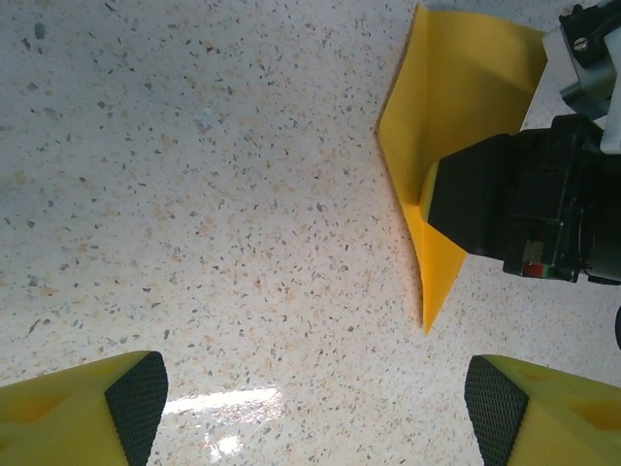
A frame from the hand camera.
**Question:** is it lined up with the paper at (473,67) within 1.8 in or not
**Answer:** nope

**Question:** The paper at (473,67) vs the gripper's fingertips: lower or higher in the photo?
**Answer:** higher

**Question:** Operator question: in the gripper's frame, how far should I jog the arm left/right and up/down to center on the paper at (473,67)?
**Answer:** 9.1 cm right, 5.9 cm up

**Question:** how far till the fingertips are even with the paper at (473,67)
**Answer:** about 17.5 cm

